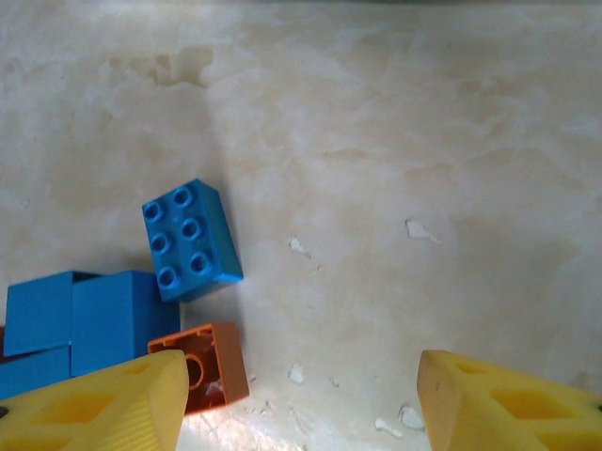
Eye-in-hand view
For a grab at the centre of this view, which way would the grab be too far relative to the blue brick located at column 191, row 240, right or left? Answer: right
Which half of the photo should I crop off to keep the blue brick located at column 191, row 240, left or right? Answer: right
